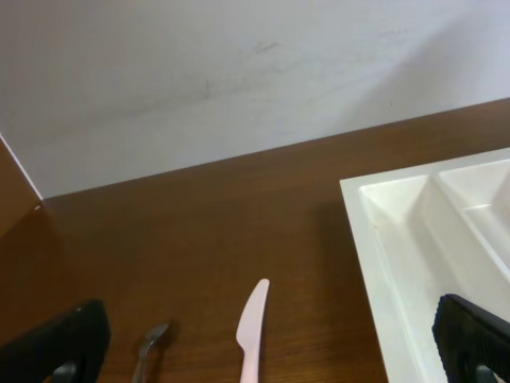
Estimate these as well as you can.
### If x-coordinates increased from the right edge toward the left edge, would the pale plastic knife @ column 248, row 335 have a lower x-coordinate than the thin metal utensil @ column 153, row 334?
Yes.

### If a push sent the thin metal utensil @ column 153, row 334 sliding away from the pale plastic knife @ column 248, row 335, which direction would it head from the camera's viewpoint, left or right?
Left.

